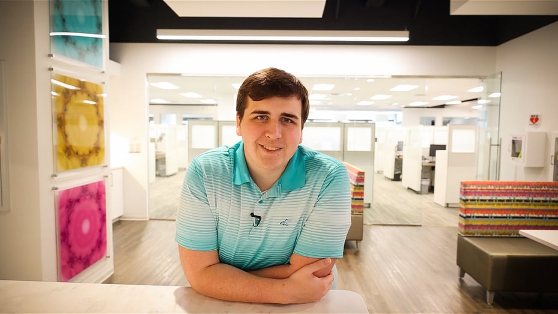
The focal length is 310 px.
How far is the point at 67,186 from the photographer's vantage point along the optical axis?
8.82 feet

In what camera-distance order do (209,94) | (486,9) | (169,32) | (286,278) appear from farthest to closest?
(209,94), (169,32), (486,9), (286,278)

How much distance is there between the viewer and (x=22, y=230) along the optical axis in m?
2.41

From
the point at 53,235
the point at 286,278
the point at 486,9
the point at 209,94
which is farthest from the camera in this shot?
the point at 209,94

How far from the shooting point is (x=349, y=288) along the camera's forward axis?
124 inches

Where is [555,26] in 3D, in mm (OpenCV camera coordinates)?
(3725, -1765, 4184)

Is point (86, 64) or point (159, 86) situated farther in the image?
point (159, 86)

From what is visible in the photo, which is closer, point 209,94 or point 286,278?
point 286,278

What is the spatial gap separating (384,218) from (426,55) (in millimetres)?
2952

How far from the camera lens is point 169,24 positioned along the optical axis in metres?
5.41

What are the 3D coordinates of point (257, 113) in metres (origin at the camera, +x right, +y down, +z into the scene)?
(-0.07, -0.15, 1.04)

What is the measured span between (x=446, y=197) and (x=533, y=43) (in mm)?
3327

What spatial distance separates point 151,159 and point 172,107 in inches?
41.2

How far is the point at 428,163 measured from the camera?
8.41 metres

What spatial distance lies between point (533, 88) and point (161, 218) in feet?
20.8

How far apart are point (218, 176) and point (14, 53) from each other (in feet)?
7.59

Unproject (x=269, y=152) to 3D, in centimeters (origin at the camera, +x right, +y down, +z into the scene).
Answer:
(-3, -2, 104)

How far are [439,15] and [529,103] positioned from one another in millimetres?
1985

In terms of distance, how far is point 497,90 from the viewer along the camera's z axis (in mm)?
5289

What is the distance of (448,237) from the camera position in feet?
15.9

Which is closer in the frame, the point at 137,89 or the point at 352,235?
the point at 352,235

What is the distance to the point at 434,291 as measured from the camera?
3111 mm

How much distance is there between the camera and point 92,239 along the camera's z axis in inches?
119
